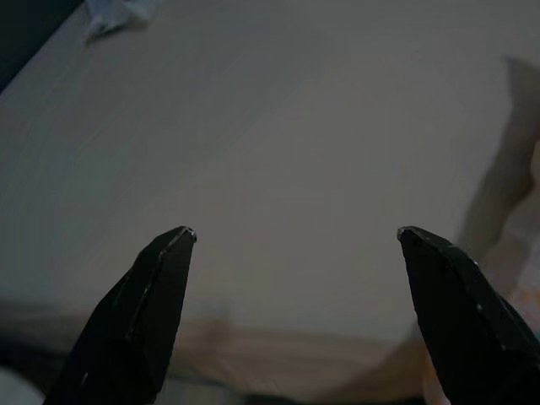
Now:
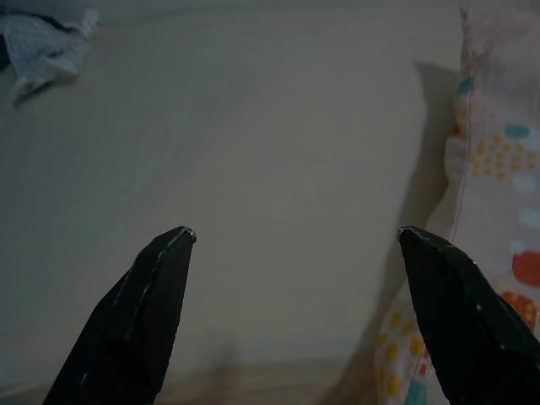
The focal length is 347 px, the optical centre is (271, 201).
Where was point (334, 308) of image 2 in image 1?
[388, 292]
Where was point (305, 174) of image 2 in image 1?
[372, 154]
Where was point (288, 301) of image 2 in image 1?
[340, 277]
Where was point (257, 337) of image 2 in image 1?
[305, 305]
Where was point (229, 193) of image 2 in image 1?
[291, 160]
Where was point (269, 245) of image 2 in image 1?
[327, 218]
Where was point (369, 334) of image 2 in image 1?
hidden
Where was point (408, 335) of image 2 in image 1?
hidden
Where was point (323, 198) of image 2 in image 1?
[388, 181]
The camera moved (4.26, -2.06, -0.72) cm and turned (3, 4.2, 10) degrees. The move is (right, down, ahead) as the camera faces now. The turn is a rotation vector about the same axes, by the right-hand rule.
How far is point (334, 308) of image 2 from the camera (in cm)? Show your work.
Same point in image 1: (388, 292)
Lens distortion: small
Corrected for the turn = (388, 292) rotated by (-3, -4.2, -10) degrees = (377, 290)
Parallax in x = 377 - 334 = 43 px
Pixels from centre = 377 - 271 = 106 px
Depth = (focal length * move right - pixels from centre * move ahead) / parallax = (347 * 4.26 - 106 * (-0.72)) / 43 = (1478.22 - (-76.32)) / 43 = 1554.54 / 43 = 36.2 cm
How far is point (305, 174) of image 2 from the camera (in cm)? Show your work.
Same point in image 1: (372, 154)
Lens distortion: small
Corrected for the turn = (372, 154) rotated by (-3, -4.2, -10) degrees = (337, 159)
Parallax in x = 337 - 305 = 32 px
Pixels from centre = 337 - 271 = 66 px
Depth = (focal length * move right - pixels from centre * move ahead) / parallax = (347 * 4.26 - 66 * (-0.72)) / 32 = (1478.22 - (-47.52)) / 32 = 1525.74 / 32 = 47.7 cm
